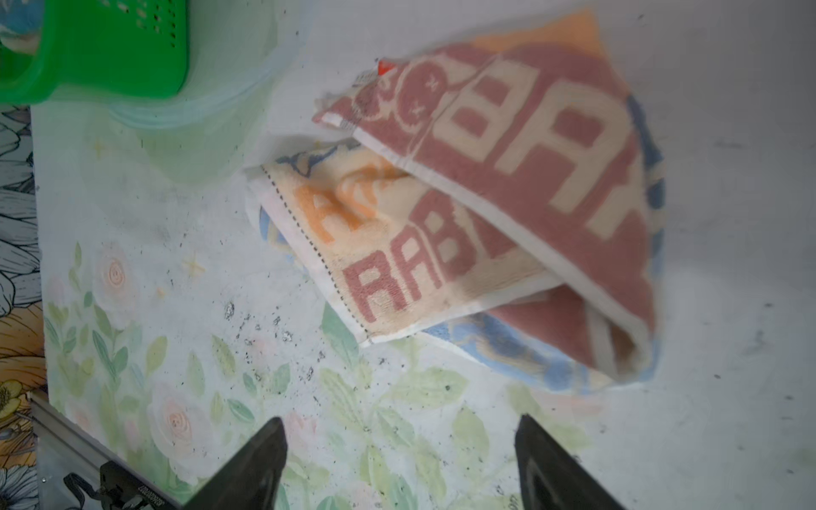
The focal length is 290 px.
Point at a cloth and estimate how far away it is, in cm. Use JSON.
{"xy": [485, 208], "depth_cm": 11.9}
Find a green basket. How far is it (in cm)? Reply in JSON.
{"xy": [111, 45], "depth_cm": 19.9}
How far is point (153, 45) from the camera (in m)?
0.22
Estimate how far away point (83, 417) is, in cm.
40.2
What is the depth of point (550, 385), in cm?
16.1
